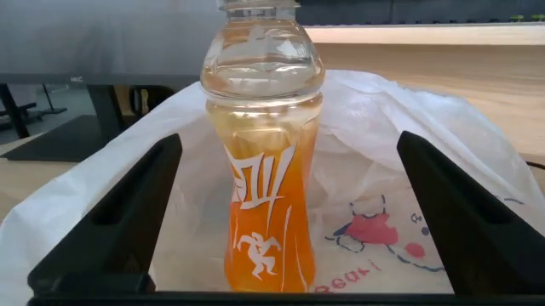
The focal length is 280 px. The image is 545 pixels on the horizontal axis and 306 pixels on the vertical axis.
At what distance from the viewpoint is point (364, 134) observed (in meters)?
0.26

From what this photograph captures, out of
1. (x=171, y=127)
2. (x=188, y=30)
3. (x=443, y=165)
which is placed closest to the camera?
(x=443, y=165)

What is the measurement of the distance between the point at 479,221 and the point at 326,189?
23.0 cm

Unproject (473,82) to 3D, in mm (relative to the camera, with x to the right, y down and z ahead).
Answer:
(293, -103, 392)

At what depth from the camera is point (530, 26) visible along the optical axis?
0.869ft

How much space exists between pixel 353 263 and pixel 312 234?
1.89 inches

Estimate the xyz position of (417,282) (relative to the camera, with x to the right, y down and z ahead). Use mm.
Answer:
(119, 104, 221)

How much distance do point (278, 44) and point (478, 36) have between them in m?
0.28

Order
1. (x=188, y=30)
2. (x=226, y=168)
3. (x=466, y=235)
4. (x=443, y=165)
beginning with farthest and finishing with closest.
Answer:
(x=188, y=30), (x=226, y=168), (x=443, y=165), (x=466, y=235)

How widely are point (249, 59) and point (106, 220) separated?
8.3 cm

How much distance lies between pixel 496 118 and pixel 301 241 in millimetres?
398

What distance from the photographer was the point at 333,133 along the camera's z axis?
0.855 ft

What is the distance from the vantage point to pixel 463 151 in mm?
221

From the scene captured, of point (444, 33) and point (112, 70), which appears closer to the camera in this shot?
point (444, 33)

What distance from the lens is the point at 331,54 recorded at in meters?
0.44

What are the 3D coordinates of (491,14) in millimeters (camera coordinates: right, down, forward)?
(1150, -721, 1415)

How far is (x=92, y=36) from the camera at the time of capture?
423mm

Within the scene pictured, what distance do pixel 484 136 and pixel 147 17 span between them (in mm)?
436

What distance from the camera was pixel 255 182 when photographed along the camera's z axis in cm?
14.3

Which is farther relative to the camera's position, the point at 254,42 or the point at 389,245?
the point at 389,245

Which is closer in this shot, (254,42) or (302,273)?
(254,42)

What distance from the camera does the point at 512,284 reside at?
0.06m

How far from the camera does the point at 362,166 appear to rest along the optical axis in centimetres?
28.1
